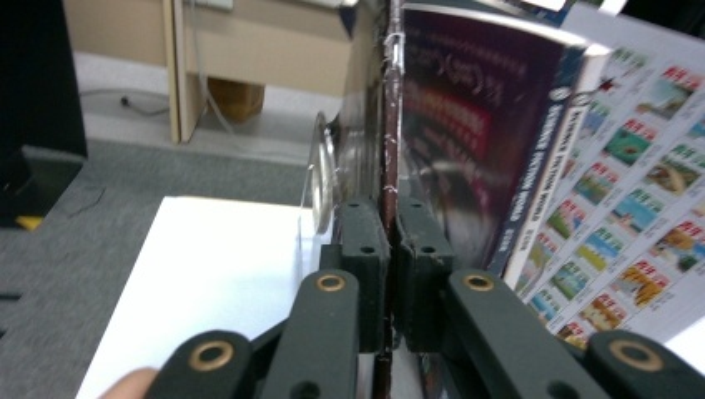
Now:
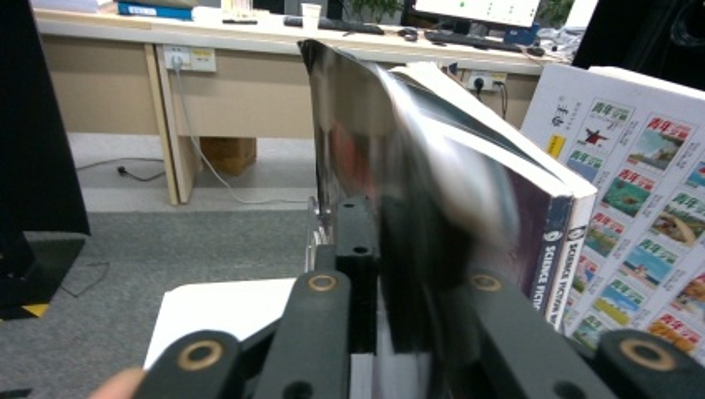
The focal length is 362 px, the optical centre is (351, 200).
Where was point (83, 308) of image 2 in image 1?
[76, 228]
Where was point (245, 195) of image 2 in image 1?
[247, 143]
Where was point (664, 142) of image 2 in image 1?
[675, 91]
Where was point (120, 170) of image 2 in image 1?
[124, 101]
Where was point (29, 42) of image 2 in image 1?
out of view
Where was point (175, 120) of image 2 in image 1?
[185, 55]
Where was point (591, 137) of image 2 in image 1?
[603, 84]
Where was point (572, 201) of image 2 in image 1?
[584, 58]
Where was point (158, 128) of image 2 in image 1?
[167, 60]
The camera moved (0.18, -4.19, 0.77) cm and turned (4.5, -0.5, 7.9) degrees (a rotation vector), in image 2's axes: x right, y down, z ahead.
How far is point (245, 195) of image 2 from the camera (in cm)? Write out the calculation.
Match in image 1: (247, 143)
Lens distortion: small
Corrected for the turn = (247, 143) rotated by (-4.5, 0.5, -7.9) degrees = (246, 186)
Shift in y = 186 - 195 = -9 px, too small to triangulate
Depth by eye: about 173.2 cm
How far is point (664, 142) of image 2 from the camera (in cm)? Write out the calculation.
Match in image 1: (675, 91)
Lens distortion: small
Corrected for the turn = (675, 91) rotated by (-4.5, 0.5, -7.9) degrees = (657, 78)
Shift in y = 78 - 142 = -64 px
Pixels from centre = 78 - 200 = -122 px
Depth = (focal length * move down - pixels from centre * move ahead) / shift = (362 * (-4.19) - (-122) * 0.77) / (-64) = (-1516.78 - (-93.94)) / (-64) = -1422.84 / (-64) = 22.2 cm
